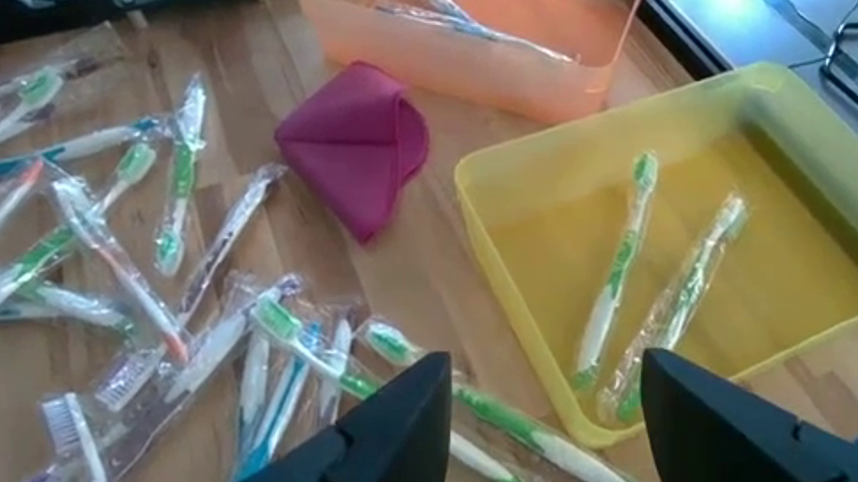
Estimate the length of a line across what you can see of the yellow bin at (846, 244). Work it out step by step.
Physical span ≈ 18.8 cm
Edge pixels: (645, 99), (776, 361)
Apparent span = √((776 - 645)² + (361 - 99)²) = 293 px
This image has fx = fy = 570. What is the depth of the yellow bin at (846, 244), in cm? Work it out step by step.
Depth = focal length × physical span / apparent span = 570 × 18.8 / 293 = 36.6 cm
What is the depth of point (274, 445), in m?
0.305
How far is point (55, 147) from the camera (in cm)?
40.7
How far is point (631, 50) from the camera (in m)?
0.500
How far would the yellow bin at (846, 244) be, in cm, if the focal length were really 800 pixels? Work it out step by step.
Depth = focal length × physical span / apparent span = 800 × 18.8 / 293 = 51.3 cm
